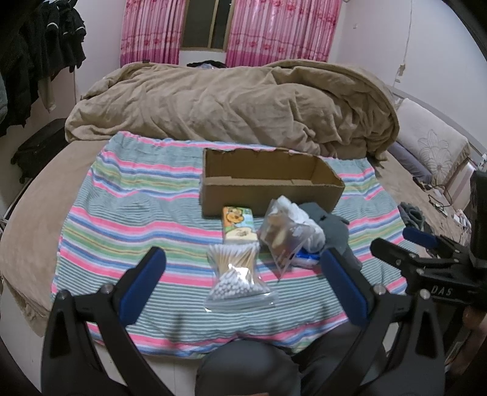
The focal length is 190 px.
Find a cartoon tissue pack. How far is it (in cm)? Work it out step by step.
Pixel: (238, 225)
Endpoints: (222, 225), (254, 223)
Size in pixels = sqrt((254 - 222)**2 + (225 - 223)**2) = 32 px
Real size ~ 4.6 cm
Depth = focal length * real size / size in pixels = 190 * 4.6 / 32 = 27.3 cm
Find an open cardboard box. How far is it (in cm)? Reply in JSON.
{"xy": [268, 189], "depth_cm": 28.1}
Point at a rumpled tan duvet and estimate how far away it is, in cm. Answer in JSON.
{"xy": [231, 104], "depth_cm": 48.4}
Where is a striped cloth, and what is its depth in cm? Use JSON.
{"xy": [127, 219], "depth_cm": 27.6}
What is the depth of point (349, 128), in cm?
50.2
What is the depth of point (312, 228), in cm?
22.8
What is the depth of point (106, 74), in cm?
158.8
